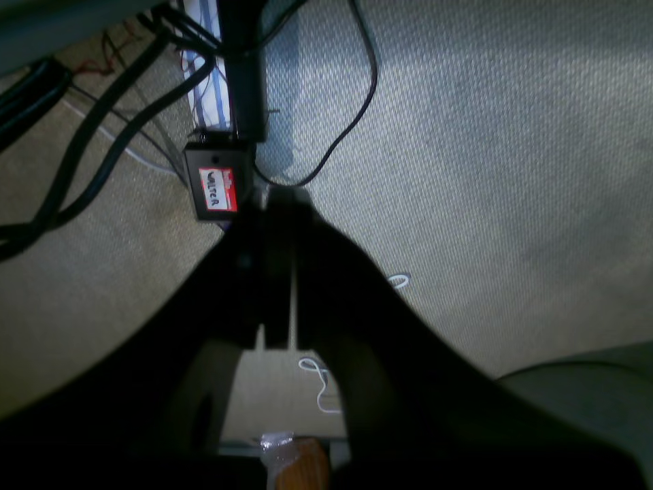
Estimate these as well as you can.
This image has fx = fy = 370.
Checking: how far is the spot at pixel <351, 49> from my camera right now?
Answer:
About 0.444 meters.
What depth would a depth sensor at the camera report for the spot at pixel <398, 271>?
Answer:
About 0.665 meters.
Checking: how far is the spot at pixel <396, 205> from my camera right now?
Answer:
About 0.583 meters.
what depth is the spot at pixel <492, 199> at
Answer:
About 0.584 meters.
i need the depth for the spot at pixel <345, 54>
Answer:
About 0.448 meters.
